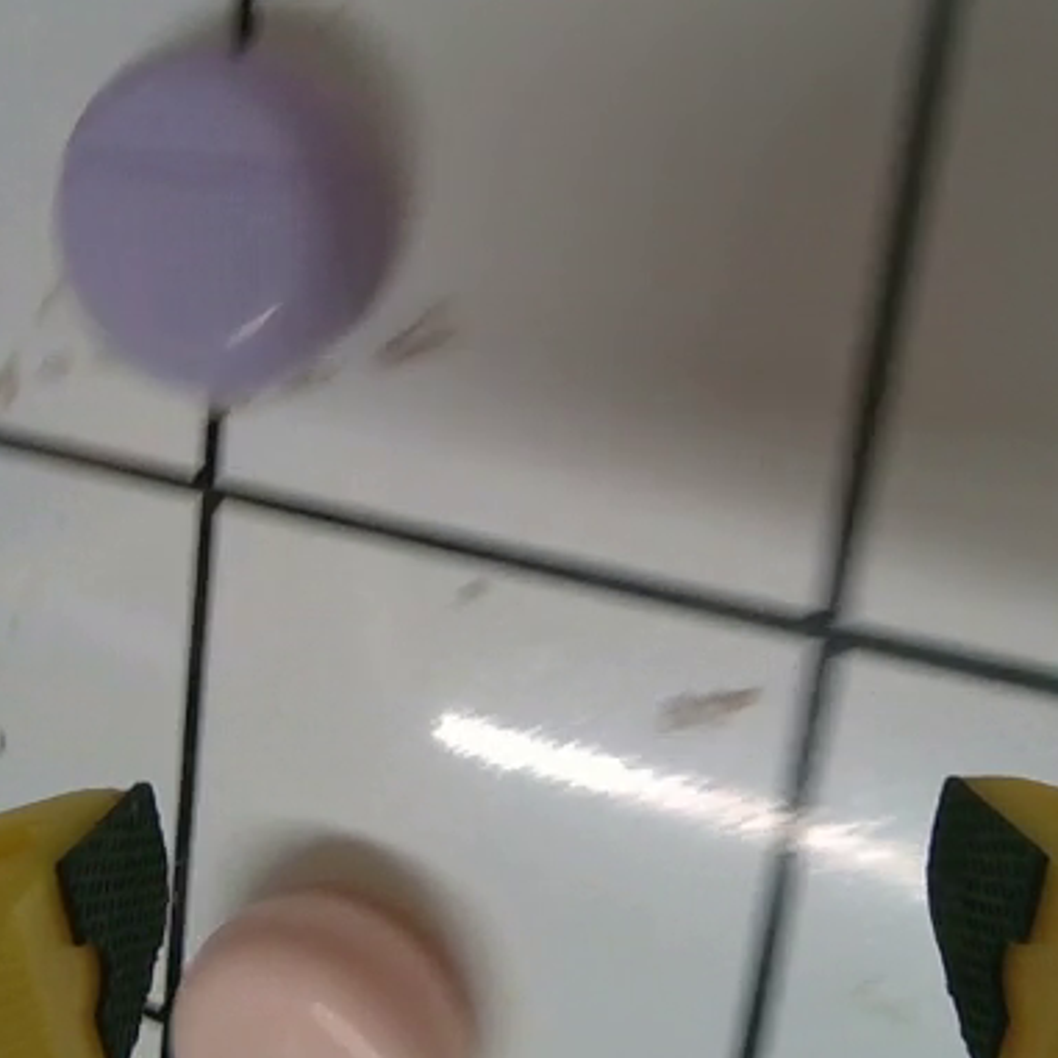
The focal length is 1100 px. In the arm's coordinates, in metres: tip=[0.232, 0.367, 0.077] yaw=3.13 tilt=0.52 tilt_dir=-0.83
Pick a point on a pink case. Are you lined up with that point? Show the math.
Pink case: pixel (329, 987)
Where the gripper would land: (709, 641)
Offset right in the picture ≈ -0.055 m
Offset up in the picture ≈ -0.056 m
Picture right, in the arm's axes = (cos(yaw), sin(yaw)) = (cos(3.13), sin(3.13)) = (-1.000, 0.012)
Picture up, in the arm's axes = (-sin(yaw), cos(yaw)) = (-0.012, -1.000)
Move = offset right · picture right + offset up · picture up = -0.055 · (-1.000, 0.012) + (-0.056) · (-0.012, -1.000) = (0.056, 0.055) m
Target = tip + move = (0.232, 0.367) + (0.056, 0.055) = (0.288, 0.422) m
Distance to move = √(0.056² + 0.055²) = 0.078 m
Lined up (within 0.02 m)? 0.078 ≥ 0.02, so no
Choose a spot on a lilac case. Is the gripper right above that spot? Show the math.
Lilac case: pixel (229, 226)
Where the gripper would land: (709, 641)
Offset right in the picture ≈ -0.064 m
Offset up in the picture ≈ 0.059 m
Picture right, in the arm's axes = (cos(yaw), sin(yaw)) = (cos(3.13), sin(3.13)) = (-1.000, 0.012)
Picture up, in the arm's axes = (-sin(yaw), cos(yaw)) = (-0.012, -1.000)
Move = offset right · picture right + offset up · picture up = -0.064 · (-1.000, 0.012) + 0.059 · (-0.012, -1.000) = (0.063, -0.060) m
Target = tip + move = (0.232, 0.367) + (0.063, -0.060) = (0.295, 0.307) m
Distance to move = √(0.063² + (-0.060)²) = 0.087 m
Lined up (within 0.02 m)? 0.087 ≥ 0.02, so no
